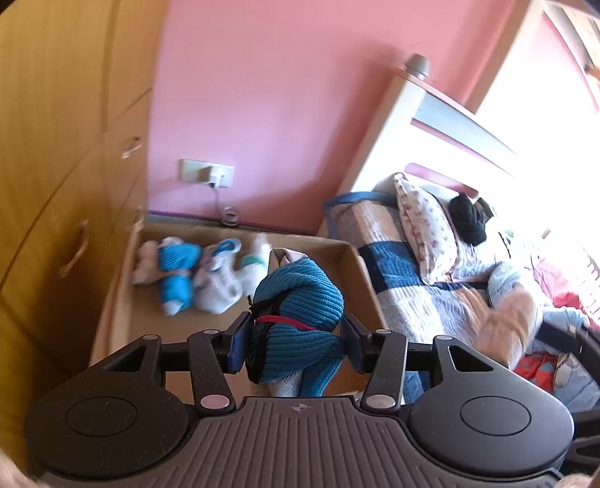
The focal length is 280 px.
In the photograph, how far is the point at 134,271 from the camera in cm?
32.3

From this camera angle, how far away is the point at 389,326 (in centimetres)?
63.3

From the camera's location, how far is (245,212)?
39.74 inches

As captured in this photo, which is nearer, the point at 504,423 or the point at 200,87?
the point at 504,423

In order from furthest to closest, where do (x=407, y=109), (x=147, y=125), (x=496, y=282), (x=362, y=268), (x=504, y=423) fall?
1. (x=496, y=282)
2. (x=407, y=109)
3. (x=147, y=125)
4. (x=362, y=268)
5. (x=504, y=423)

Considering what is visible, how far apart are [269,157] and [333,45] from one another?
1.329 feet

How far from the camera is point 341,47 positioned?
61.1cm

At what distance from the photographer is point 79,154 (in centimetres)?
27.1

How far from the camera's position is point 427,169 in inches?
35.86

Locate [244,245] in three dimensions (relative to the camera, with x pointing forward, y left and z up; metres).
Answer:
(0.391, 0.078, 0.014)

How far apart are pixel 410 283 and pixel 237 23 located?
0.825 metres

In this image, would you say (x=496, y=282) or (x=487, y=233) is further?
(x=487, y=233)

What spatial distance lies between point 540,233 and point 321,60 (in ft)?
5.167

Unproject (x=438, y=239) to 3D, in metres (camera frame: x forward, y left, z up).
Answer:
(0.775, -0.414, 0.048)

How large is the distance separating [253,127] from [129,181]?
15.42 inches

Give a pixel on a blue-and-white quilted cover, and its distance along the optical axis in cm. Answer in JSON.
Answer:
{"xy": [413, 285], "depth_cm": 71.4}

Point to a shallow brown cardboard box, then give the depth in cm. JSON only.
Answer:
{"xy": [353, 263], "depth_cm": 44.4}

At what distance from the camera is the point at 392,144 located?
783 mm

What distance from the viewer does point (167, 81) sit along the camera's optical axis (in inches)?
23.34
